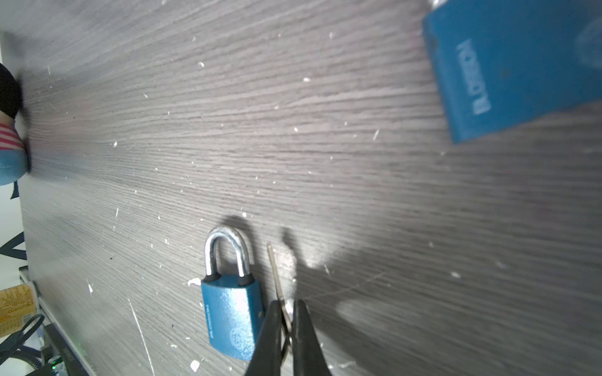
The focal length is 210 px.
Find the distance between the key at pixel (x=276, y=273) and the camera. Depth: 10cm.
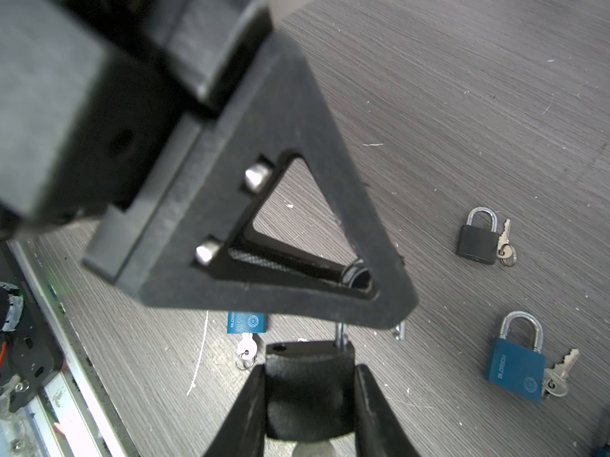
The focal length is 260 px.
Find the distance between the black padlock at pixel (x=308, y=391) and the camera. Depth: 8cm.
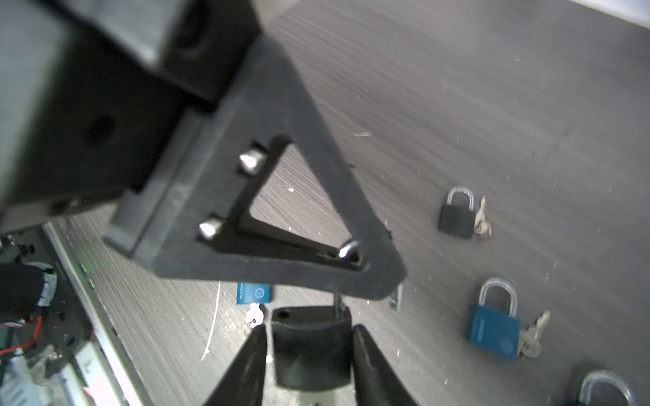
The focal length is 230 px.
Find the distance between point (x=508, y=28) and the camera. Depth: 31cm.
